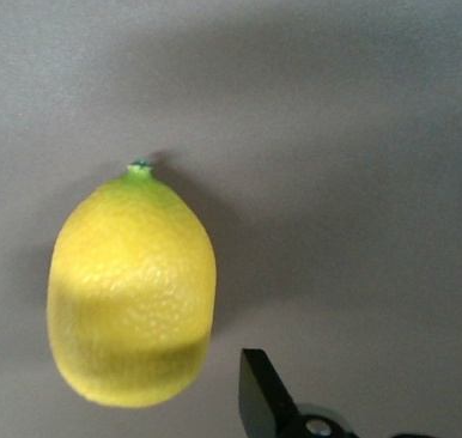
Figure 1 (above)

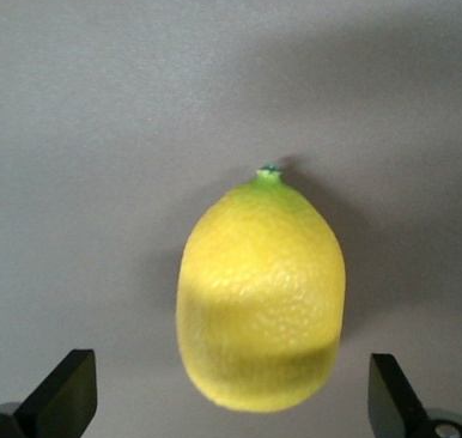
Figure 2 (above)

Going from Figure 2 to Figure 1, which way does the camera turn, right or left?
Right.
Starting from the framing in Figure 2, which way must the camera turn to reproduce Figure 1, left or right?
Right.
